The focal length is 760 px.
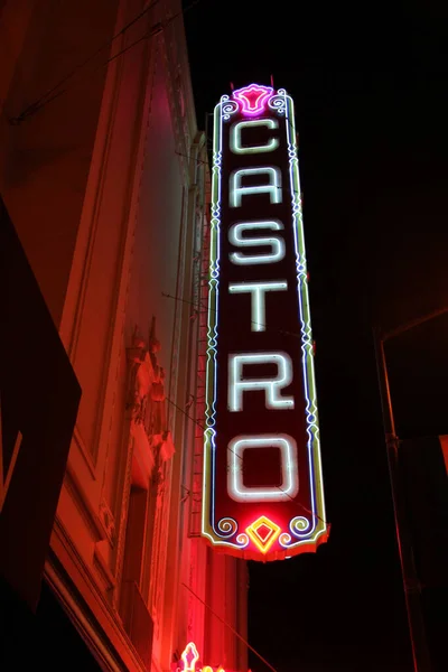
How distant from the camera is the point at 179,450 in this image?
1111 centimetres

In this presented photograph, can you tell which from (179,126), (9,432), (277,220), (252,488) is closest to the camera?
(9,432)

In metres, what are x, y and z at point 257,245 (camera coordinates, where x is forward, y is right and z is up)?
(10.72, 0.47, 1.27)

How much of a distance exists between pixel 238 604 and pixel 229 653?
3.53 m

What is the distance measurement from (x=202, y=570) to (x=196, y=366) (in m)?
3.36

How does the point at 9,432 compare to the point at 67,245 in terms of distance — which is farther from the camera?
the point at 67,245

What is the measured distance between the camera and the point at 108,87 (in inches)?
306

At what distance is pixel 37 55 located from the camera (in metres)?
7.71

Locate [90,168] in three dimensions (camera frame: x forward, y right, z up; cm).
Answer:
(692, -122, 153)

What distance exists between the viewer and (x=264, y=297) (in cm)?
1012

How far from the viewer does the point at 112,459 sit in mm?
7715

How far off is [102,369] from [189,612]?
591 cm

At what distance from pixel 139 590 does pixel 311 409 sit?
9.09ft

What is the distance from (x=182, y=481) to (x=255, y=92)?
6847 mm

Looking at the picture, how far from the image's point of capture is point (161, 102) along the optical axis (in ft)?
38.5

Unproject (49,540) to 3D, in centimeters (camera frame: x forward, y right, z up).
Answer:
(427, -98, -115)

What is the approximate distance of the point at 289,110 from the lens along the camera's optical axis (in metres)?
12.8

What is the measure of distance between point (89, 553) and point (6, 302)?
2754 mm

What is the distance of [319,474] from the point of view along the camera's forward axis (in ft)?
27.2

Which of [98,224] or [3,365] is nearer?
[3,365]

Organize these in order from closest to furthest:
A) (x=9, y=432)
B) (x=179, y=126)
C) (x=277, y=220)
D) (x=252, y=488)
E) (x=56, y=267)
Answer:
(x=9, y=432)
(x=56, y=267)
(x=252, y=488)
(x=277, y=220)
(x=179, y=126)

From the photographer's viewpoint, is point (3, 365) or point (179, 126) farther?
point (179, 126)

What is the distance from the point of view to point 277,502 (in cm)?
818
